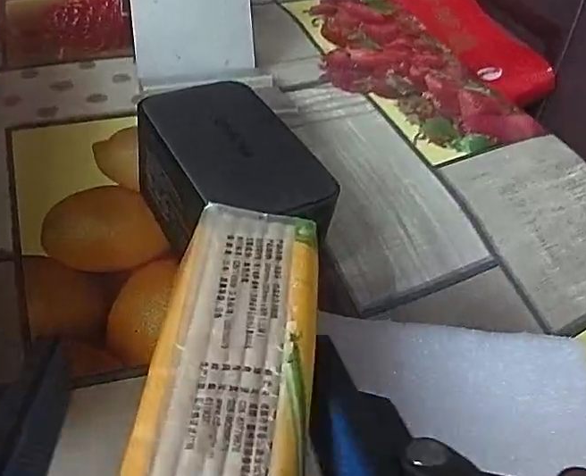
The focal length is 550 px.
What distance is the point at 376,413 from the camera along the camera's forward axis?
9.4cm

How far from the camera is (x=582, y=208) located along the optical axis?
0.207 m

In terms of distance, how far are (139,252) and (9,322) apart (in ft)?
0.157

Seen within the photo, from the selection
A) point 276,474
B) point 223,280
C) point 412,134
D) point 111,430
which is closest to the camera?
point 276,474

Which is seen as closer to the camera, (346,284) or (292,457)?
(292,457)

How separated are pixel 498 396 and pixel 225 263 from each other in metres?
0.080

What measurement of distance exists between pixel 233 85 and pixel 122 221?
0.060 metres

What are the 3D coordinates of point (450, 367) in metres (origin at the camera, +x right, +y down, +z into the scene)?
(0.042, 0.033, 0.137)

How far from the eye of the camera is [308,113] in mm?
234

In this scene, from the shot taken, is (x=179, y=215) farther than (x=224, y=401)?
Yes

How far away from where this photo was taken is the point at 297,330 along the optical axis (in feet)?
0.330

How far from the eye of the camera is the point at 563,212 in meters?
0.205

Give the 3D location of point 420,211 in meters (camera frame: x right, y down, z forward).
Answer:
(0.047, -0.009, 0.200)

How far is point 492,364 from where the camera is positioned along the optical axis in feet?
0.454

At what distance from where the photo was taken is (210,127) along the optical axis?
164 mm

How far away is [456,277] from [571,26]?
41.4 centimetres

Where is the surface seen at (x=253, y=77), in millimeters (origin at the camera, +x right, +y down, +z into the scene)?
(-16, -68, 227)

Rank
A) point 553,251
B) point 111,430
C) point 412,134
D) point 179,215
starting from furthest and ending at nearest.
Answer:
point 412,134 → point 553,251 → point 179,215 → point 111,430

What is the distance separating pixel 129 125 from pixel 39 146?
0.038 metres

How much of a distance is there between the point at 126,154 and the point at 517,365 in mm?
156

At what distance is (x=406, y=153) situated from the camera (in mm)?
221

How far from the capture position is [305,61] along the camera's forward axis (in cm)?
26.4
